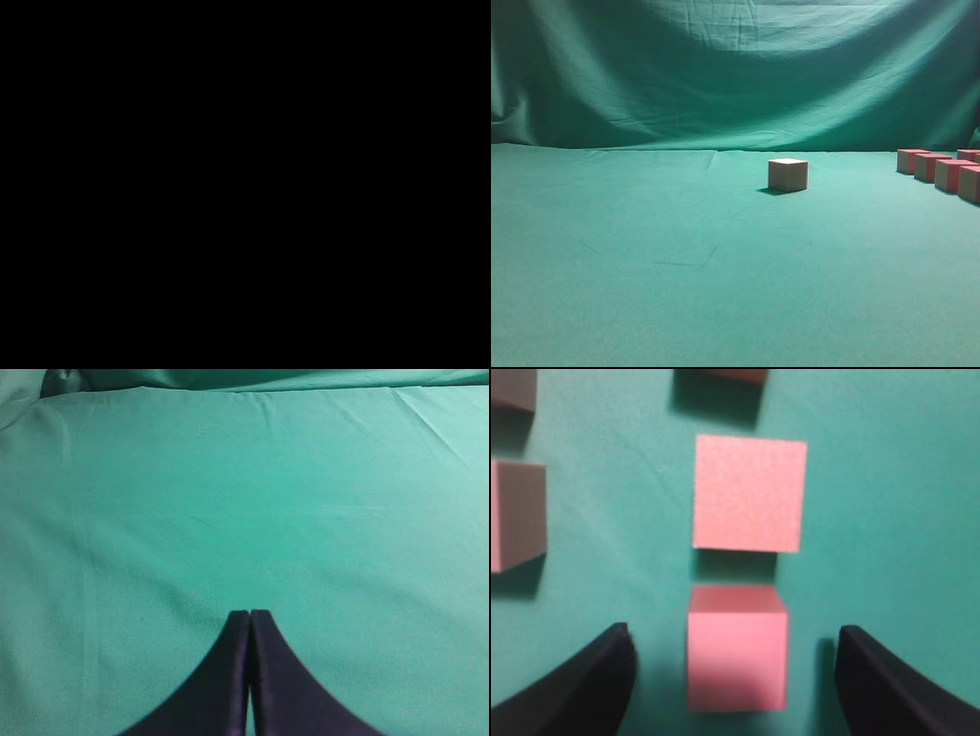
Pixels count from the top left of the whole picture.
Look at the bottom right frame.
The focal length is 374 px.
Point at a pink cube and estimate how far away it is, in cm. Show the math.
Position in the image: (735, 658)
Endpoints: (737, 585), (737, 711)
Size in the image = 711 - 585 = 126 px
Real size ≈ 4.0 cm
Distance from the camera = focal length · real size / size in the image = 374 · 4.0 / 126 = 11.9 cm
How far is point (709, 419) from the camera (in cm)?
12.5
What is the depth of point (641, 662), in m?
0.138
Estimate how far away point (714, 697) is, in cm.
11.0
